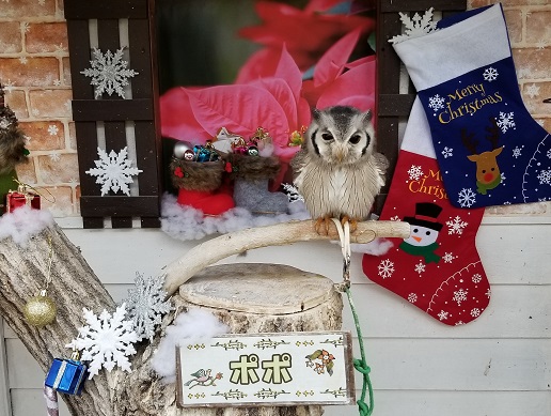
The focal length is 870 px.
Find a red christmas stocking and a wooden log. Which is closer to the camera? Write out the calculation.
Red christmas stocking: pixel (430, 240), depth ≈ 157.2 cm
Wooden log: pixel (264, 310), depth ≈ 111.6 cm
Compare the depths: 111.6 < 157.2
Closer to the camera: wooden log
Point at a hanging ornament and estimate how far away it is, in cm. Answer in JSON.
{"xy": [42, 301], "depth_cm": 116.0}
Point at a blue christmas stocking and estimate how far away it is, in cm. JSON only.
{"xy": [477, 111], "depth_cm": 152.3}
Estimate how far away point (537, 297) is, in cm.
161.2
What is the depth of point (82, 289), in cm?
120.6
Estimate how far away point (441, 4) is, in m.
1.506
